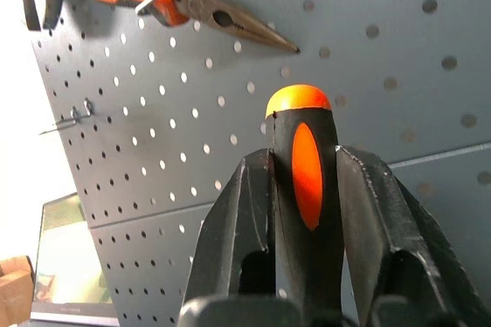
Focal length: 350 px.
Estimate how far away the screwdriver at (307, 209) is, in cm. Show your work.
True size ≈ 6.5 cm
Endpoints: (298, 84), (315, 311)
Apparent size = √((315 - 298)² + (311 - 84)²) = 228 px
Distance = focal length · true size / apparent size = 350 · 6.5 / 228 = 10.0 cm
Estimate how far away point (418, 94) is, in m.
0.153
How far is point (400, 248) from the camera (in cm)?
6.2
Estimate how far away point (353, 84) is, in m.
0.168
